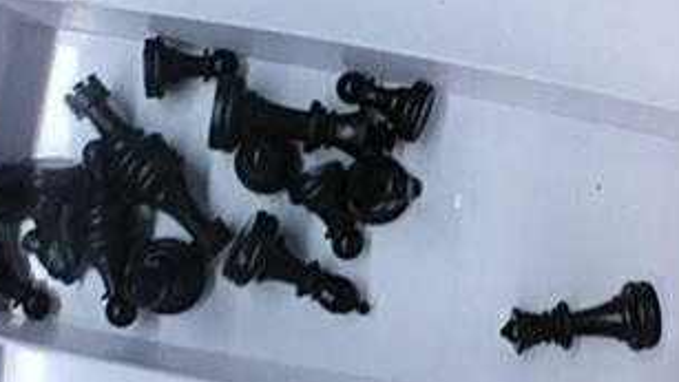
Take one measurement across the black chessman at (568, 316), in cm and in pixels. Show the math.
Actual span ~ 4.0 cm
Opposite edges: (509, 318), (659, 315)
Span in pixels = sqrt((659 - 509)**2 + (318 - 315)**2) = 150 px
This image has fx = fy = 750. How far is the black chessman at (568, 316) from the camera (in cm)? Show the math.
Distance = focal length * actual span / span in pixels = 750 * 4.0 / 150 = 20.0 cm
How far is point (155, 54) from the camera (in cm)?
17.6
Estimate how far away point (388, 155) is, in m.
0.19
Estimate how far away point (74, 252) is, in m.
0.18
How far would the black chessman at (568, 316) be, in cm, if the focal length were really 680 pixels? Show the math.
Distance = focal length * actual span / span in pixels = 680 * 4.0 / 150 = 18.1 cm
